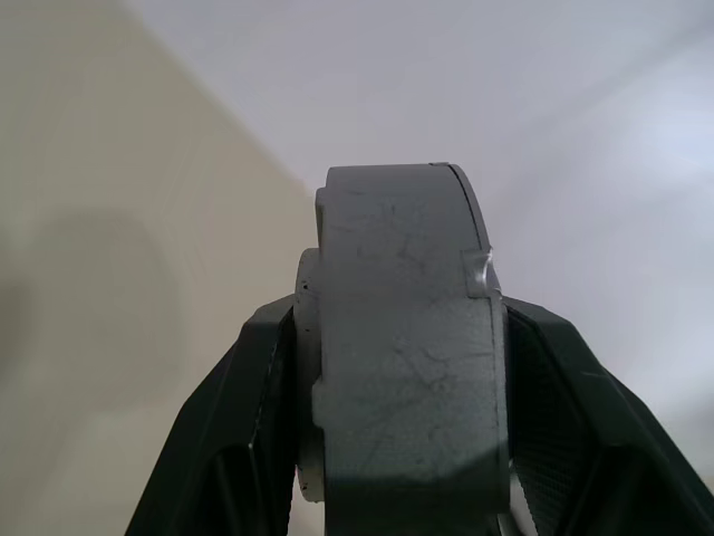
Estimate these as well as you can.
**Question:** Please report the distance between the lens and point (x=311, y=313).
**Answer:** The depth is 83 millimeters.

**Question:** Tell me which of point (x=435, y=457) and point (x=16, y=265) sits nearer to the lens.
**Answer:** Point (x=435, y=457) is closest.

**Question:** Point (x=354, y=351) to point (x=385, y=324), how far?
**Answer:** I'd say 7 millimeters.

